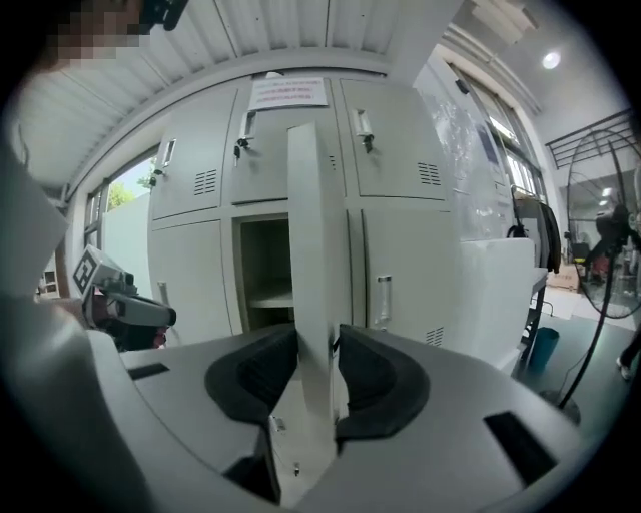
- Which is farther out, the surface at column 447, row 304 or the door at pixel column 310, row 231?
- The surface at column 447, row 304 lies farther out.
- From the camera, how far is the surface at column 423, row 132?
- The depth is 0.323 m.
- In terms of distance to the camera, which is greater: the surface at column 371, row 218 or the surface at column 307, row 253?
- My answer is the surface at column 371, row 218.
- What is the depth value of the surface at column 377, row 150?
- The surface at column 377, row 150 sits about 0.320 m away.
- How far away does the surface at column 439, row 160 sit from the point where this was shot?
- About 0.327 m from the camera.
